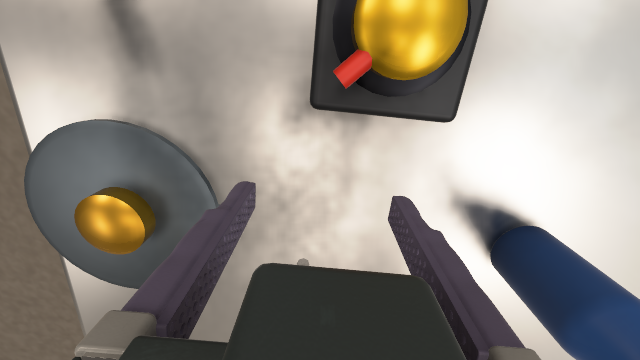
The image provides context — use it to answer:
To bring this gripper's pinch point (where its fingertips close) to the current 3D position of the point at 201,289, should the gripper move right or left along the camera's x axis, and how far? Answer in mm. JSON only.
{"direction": "left", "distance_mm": 41}

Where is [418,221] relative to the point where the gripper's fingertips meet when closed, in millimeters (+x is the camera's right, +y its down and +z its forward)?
(46, 7, -32)

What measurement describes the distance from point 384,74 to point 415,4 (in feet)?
0.148

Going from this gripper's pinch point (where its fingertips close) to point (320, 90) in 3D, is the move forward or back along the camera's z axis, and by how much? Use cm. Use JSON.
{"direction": "forward", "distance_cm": 6.5}

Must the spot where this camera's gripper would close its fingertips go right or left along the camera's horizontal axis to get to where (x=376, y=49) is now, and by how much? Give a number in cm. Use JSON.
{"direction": "right", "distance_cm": 3.6}

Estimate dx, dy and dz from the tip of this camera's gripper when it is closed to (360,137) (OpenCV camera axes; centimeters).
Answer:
(3.7, -5.4, 9.7)

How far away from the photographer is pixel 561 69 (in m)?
0.240

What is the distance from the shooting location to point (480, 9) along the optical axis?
210mm

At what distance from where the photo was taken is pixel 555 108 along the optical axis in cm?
25.3

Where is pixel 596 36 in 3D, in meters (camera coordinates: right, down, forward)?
(0.229, -0.119, 0.231)

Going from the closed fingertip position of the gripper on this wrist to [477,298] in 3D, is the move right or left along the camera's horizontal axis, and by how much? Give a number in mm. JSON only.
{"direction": "right", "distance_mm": 49}

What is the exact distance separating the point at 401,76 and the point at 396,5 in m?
0.044

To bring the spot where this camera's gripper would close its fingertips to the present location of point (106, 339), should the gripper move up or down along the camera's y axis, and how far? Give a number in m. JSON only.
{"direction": "down", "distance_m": 0.023}

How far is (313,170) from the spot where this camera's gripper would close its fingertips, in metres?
0.113

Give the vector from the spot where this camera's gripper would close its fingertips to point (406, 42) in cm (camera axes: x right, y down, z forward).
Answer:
(5.6, -10.5, 1.8)

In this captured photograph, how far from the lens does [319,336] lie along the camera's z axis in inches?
1.42

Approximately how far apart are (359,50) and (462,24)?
2.72 inches

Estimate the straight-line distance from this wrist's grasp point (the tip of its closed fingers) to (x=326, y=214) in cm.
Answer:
13.1

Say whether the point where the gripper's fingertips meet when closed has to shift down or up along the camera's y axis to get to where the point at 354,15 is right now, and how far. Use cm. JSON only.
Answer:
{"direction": "up", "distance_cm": 12.3}

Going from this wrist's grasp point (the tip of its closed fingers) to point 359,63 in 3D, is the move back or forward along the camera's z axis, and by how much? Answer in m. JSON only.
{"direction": "forward", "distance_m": 0.027}
